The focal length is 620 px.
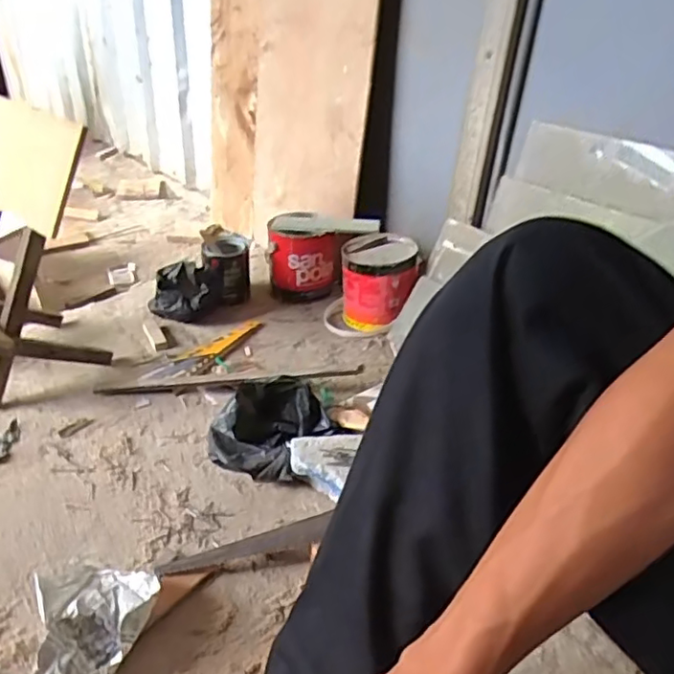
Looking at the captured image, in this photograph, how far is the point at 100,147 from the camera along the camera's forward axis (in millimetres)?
2488

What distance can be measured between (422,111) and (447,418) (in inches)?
49.98

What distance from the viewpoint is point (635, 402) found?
33.1cm

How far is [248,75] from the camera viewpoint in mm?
1796

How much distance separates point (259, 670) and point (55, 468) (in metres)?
0.494

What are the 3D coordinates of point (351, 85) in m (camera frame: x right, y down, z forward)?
(0.024, -0.539, 1.477)

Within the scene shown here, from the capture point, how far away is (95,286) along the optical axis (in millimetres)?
1554

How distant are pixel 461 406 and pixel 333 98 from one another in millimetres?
1225

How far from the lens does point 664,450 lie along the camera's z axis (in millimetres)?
319

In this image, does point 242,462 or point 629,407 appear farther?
point 242,462

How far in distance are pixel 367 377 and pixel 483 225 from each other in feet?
1.262

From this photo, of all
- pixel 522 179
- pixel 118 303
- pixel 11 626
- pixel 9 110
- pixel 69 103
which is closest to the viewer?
pixel 11 626

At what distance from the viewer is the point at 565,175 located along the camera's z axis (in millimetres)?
1184

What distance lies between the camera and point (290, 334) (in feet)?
4.412

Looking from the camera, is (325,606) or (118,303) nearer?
(325,606)

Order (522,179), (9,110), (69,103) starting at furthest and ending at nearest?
(69,103)
(522,179)
(9,110)

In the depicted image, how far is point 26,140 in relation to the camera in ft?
3.469

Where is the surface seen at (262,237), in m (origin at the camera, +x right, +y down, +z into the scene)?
(-0.207, -0.257, 1.726)

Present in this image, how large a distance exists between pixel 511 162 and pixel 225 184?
861mm

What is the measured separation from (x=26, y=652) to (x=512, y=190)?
1102 mm

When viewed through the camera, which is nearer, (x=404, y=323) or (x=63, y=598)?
(x=63, y=598)

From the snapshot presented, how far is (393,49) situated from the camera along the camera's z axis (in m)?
1.493

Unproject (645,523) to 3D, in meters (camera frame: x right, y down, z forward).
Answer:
(0.156, 0.096, 0.320)
